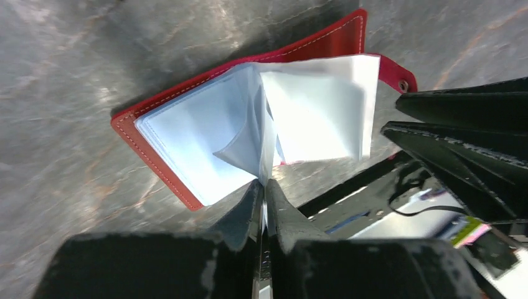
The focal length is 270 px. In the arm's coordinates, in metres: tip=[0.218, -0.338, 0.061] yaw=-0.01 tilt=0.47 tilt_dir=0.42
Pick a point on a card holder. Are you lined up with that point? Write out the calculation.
Card holder: pixel (338, 40)
Spot straight below the gripper: (234, 135)
Gap right in the image ~ 0.068 m
Gap up in the image ~ 0.057 m
Image right, in the arm's axes = (cos(yaw), sin(yaw)) = (cos(-0.01), sin(-0.01)) = (1.000, -0.010)
Image up, in the arm's axes = (-sin(yaw), cos(yaw)) = (0.010, 1.000)
Move = gap right * image right + gap up * image up = 0.068 * (1.000, -0.010) + 0.057 * (0.010, 1.000) = (0.069, 0.056) m
New position = tip + move = (0.218, -0.338) + (0.069, 0.056) = (0.287, -0.282) m
Distance to move = sqrt(0.069**2 + 0.056**2) = 0.089 m
Lined up (within 0.02 m)? 0.089 >= 0.02, so no
